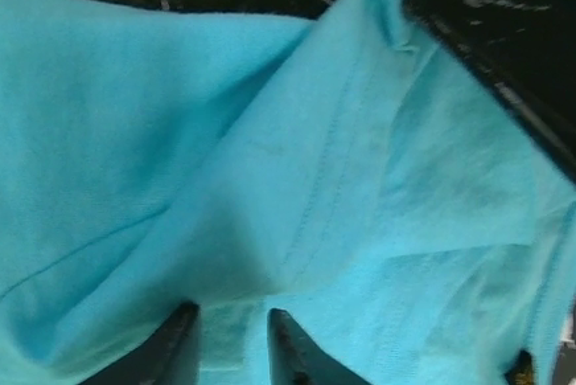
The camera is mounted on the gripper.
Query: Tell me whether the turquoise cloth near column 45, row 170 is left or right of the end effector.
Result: Left
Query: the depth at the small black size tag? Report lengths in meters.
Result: About 0.211 meters
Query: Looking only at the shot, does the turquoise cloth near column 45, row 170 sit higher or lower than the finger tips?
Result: Higher
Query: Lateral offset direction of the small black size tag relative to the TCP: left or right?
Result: Right
